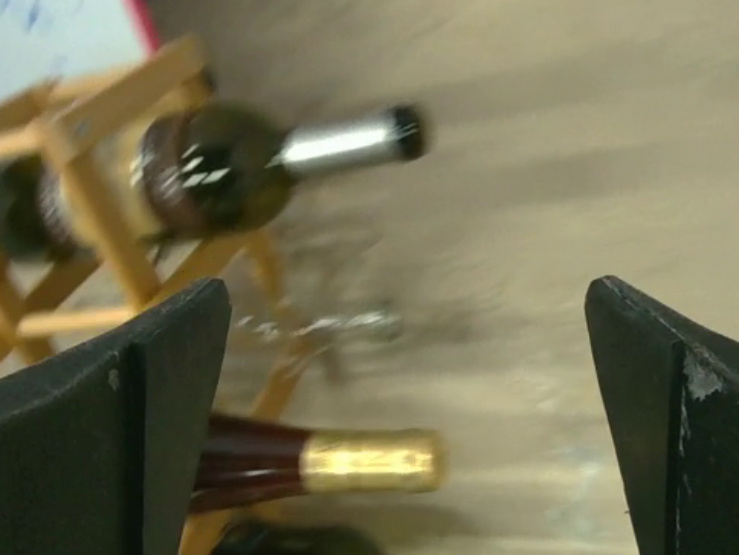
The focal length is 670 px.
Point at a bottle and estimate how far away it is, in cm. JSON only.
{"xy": [264, 460], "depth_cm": 31.5}
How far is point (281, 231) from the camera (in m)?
0.525
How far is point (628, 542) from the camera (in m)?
0.380
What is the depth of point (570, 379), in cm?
41.4
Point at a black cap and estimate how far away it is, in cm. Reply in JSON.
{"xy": [408, 121], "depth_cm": 31.7}
